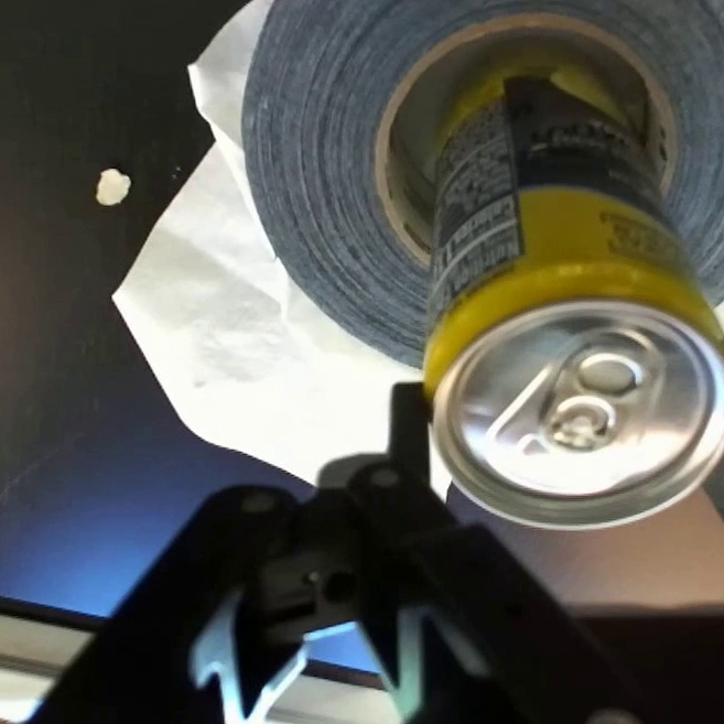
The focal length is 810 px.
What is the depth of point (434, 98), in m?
0.21
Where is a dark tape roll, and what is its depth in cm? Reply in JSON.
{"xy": [328, 151], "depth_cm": 22.4}
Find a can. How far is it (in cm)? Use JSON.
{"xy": [593, 238], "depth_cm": 13.8}
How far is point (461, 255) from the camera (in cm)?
15.3
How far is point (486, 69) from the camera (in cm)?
20.3
